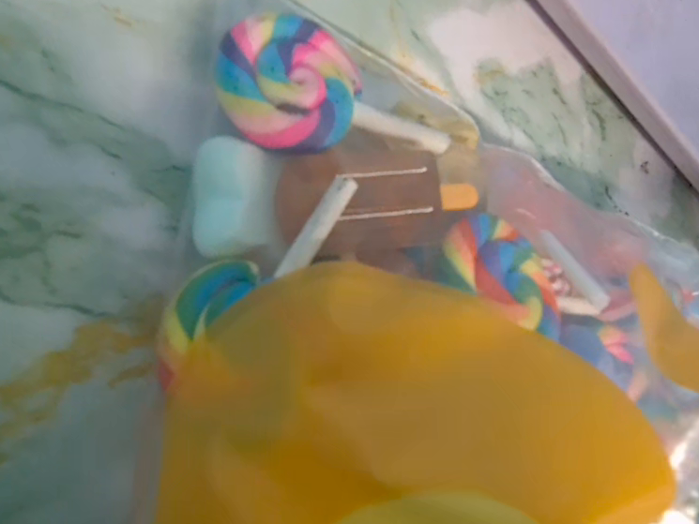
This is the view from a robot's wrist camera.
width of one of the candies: 2.7 centimeters
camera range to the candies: 10.8 centimeters
